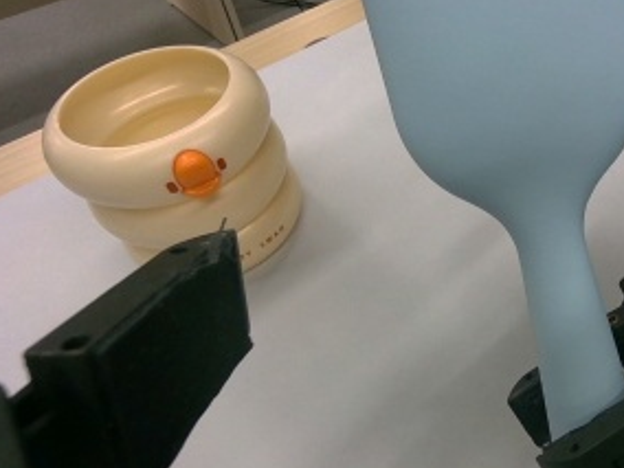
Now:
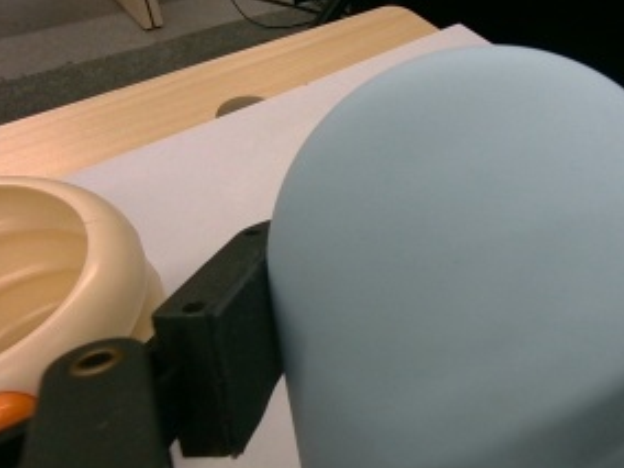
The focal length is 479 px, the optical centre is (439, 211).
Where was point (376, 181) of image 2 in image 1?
out of view
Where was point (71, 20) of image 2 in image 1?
hidden
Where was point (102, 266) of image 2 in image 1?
[240, 84]
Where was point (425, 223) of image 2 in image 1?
out of view
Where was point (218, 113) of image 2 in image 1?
[304, 51]
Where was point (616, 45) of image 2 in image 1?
out of view
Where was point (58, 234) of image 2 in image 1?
[204, 97]
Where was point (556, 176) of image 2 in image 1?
out of view
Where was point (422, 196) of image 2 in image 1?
out of view
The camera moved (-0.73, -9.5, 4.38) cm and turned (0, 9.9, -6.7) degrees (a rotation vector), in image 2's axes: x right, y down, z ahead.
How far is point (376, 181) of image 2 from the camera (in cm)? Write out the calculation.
Same point in image 1: out of view, so can't triangulate
Estimated depth ≈ 7.1 cm
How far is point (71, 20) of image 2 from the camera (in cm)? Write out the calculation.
Same point in image 1: hidden, so can't triangulate
Estimated depth ≈ 152.3 cm
